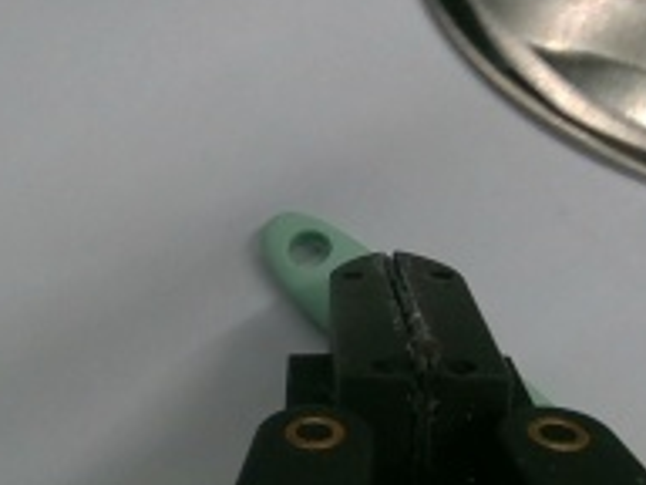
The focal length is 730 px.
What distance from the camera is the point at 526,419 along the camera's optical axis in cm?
7.3

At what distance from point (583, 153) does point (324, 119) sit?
0.050 meters

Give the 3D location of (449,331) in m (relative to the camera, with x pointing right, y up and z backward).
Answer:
(0.015, -0.010, -0.084)

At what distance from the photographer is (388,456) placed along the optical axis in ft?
0.252

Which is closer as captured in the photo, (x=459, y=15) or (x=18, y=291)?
(x=18, y=291)

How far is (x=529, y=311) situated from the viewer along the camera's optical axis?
124mm

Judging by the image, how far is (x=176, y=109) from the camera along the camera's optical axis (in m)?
0.147

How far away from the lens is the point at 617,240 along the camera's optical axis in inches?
5.11

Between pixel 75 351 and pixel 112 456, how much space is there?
2.0 centimetres

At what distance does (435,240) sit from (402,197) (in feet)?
0.035

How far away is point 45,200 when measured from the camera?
0.137 metres

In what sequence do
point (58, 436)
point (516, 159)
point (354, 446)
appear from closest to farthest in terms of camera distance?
point (354, 446), point (58, 436), point (516, 159)

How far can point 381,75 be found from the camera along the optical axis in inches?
5.88

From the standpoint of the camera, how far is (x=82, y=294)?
128 millimetres

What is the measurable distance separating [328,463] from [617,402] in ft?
0.226

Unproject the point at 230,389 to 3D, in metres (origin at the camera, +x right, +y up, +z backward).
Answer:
(-0.015, -0.024, -0.118)

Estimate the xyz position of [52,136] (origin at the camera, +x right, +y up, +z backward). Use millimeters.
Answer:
(-53, 21, -145)

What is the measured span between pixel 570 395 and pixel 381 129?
0.199 feet

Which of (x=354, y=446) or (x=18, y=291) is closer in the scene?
(x=354, y=446)

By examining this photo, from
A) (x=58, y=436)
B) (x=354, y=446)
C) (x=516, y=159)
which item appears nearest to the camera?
(x=354, y=446)

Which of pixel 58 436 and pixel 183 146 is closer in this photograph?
pixel 58 436

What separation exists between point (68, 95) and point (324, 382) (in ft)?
0.311

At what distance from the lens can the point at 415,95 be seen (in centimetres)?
14.7
